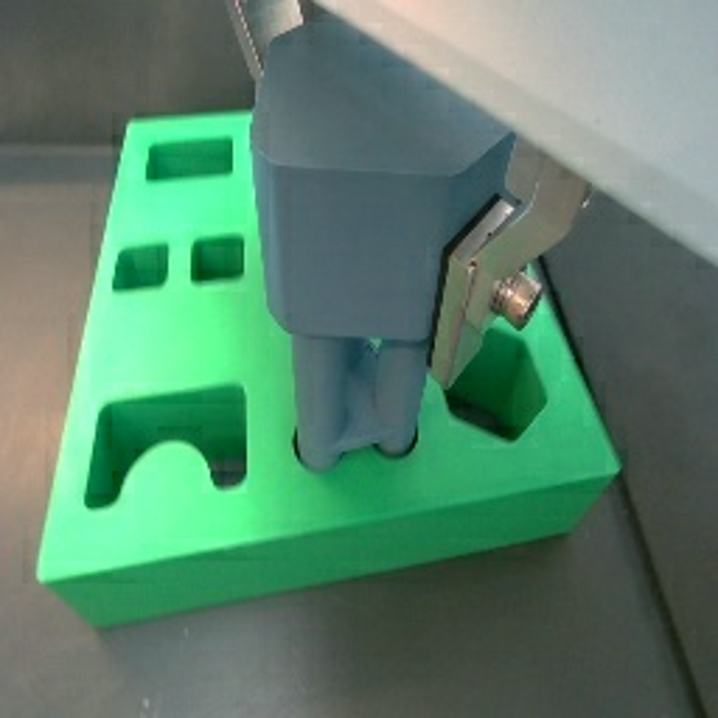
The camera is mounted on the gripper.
(1) What depth would a depth sensor at the camera report for the surface at (621, 124)?
[1] 1 cm
[2] 6 cm
[3] 3 cm
Solution: [2] 6 cm
(2) Camera distance of the surface at (601, 265)?
[1] 28 cm
[2] 14 cm
Solution: [1] 28 cm
(3) Tell me which of the surface at (340, 455) and the surface at (489, 284) is more distant from the lens.
[1] the surface at (340, 455)
[2] the surface at (489, 284)
Solution: [1] the surface at (340, 455)
(4) What's the z-distance of the surface at (489, 197) from the camera?
[1] 21 cm
[2] 12 cm
[3] 6 cm
Solution: [2] 12 cm
(5) I want to know how far the surface at (601, 265) is from the surface at (489, 197).
[1] 9 cm
[2] 20 cm
Solution: [2] 20 cm
(6) which one closer to camera, the surface at (152, 424) or the surface at (368, 315)?
[1] the surface at (152, 424)
[2] the surface at (368, 315)
Solution: [2] the surface at (368, 315)
(7) what's the real distance the surface at (621, 124) to the surface at (489, 284)
[1] 5 cm
[2] 10 cm
Solution: [1] 5 cm
